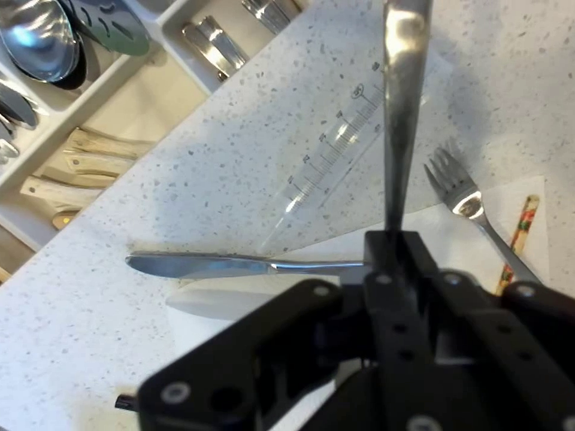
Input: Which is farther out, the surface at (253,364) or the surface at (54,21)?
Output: The surface at (54,21)
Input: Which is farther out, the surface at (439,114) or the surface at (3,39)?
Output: The surface at (3,39)
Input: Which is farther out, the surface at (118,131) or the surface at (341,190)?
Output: The surface at (118,131)
